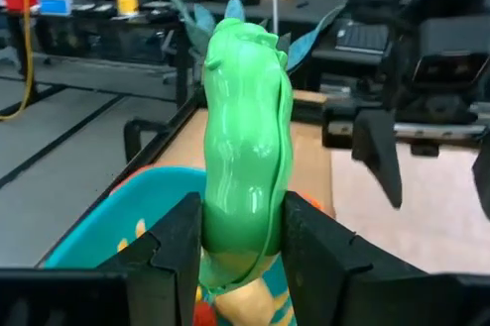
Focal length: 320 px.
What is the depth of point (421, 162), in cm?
49.6
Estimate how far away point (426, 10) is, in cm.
24.1
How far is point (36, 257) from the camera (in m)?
1.361
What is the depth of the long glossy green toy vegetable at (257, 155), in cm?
9.3
